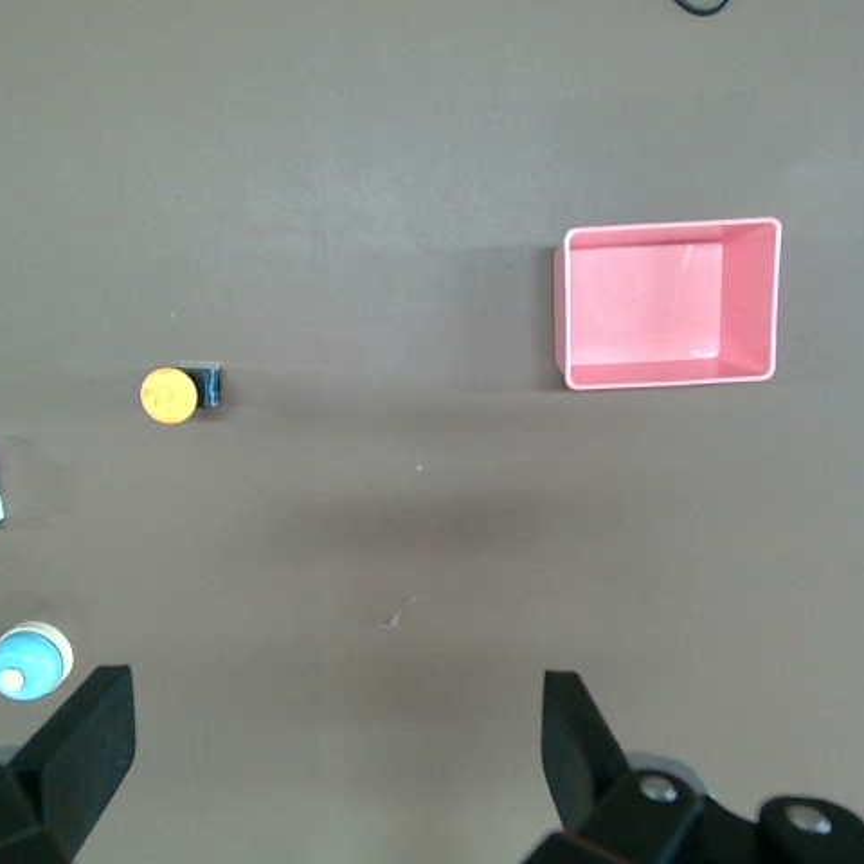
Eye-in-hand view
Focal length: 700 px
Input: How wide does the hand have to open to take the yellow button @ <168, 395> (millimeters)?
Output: 40 millimeters or so.
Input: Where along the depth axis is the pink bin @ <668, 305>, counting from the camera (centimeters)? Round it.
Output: Somewhere near 54 centimeters.
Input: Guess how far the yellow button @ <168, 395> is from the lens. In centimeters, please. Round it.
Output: About 48 centimeters.
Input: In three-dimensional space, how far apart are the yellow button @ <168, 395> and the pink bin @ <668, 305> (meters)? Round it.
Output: It comes to 0.38 meters.
